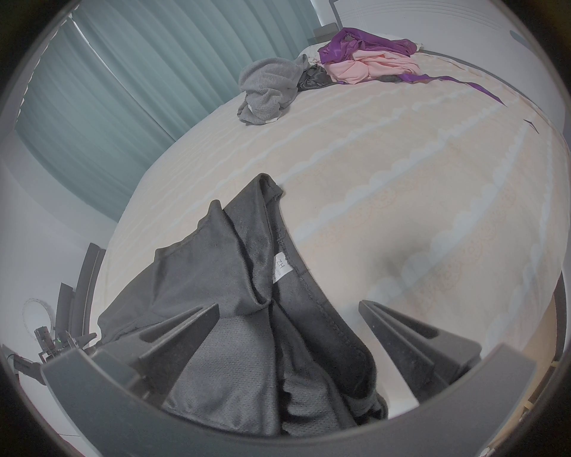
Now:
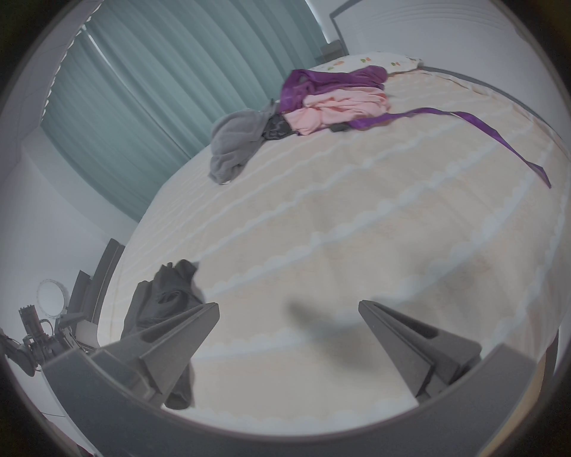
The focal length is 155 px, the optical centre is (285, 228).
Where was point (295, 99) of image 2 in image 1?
[343, 52]
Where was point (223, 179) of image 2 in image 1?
[270, 114]
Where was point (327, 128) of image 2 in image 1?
[375, 79]
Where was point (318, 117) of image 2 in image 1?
[366, 70]
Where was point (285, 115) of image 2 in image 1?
[330, 65]
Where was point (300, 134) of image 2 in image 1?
[346, 83]
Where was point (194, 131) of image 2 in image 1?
[179, 111]
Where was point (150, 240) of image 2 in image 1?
[149, 213]
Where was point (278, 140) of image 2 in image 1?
[319, 88]
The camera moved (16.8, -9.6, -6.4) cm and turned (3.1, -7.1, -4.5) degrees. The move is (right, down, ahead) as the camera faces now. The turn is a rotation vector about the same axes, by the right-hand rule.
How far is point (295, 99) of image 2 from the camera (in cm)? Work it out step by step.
Match in image 1: (343, 52)
Lens distortion: too large to triangulate
Depth by eye ≈ 27.9 cm
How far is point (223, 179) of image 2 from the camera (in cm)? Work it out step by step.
Match in image 1: (270, 114)
Lens distortion: too large to triangulate
Depth by eye ≈ 34.3 cm
